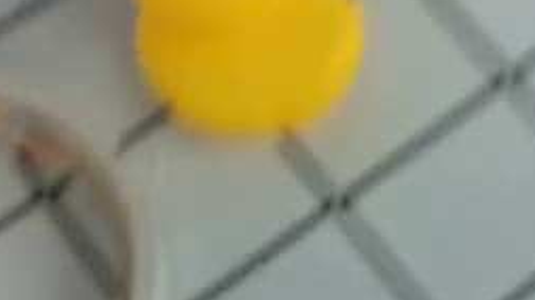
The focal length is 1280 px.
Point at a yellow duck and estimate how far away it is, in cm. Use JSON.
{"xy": [248, 17], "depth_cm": 25.7}
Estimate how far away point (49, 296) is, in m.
0.263
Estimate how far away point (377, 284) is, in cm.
26.6
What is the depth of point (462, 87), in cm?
28.3
